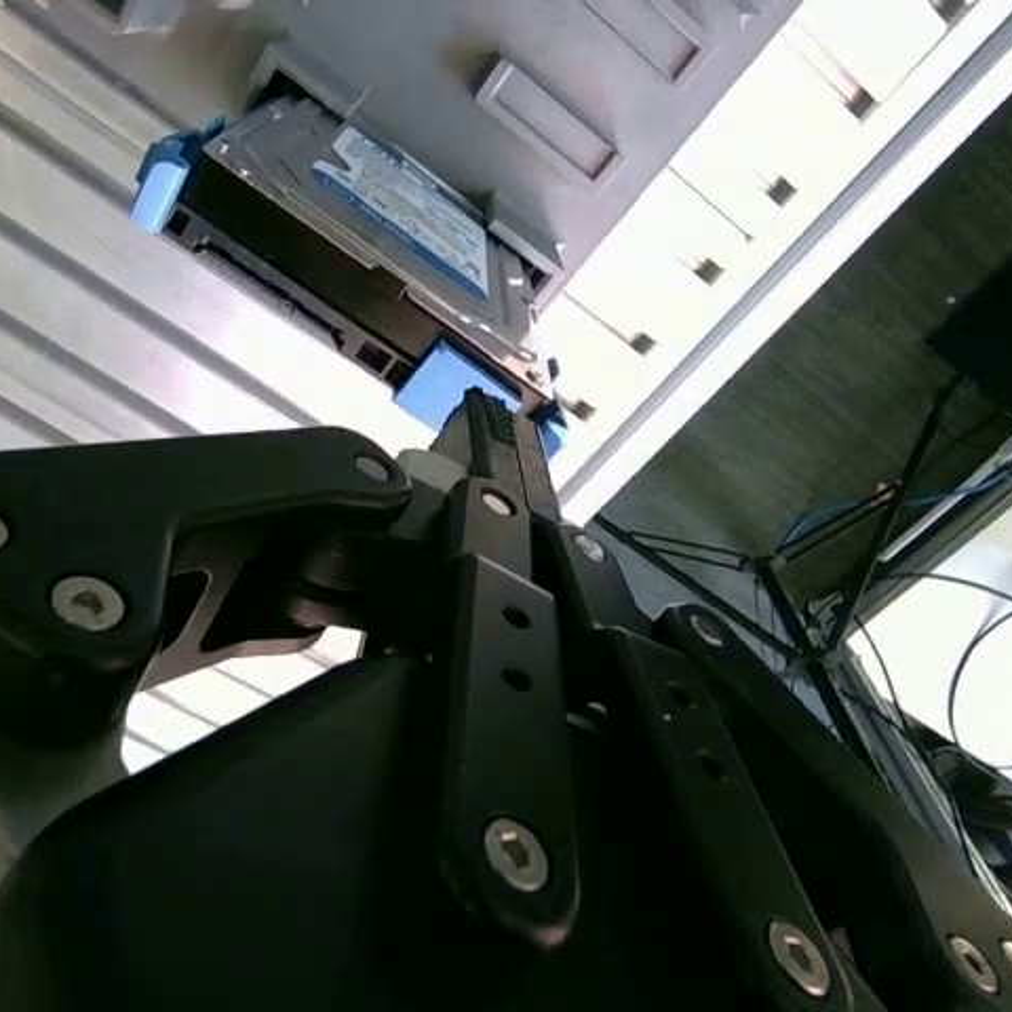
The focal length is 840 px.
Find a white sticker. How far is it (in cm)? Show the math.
Pixel: (378, 178)
Opposite edges: (334, 145), (485, 263)
Apparent span = √((485 - 334)² + (263 - 145)²) = 192 px
Real span ≈ 5.8 cm
Distance = focal length · real span / apparent span = 840 · 5.8 / 192 = 25.4 cm
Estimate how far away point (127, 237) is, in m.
0.346
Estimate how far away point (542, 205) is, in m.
0.325
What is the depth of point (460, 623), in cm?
8.7
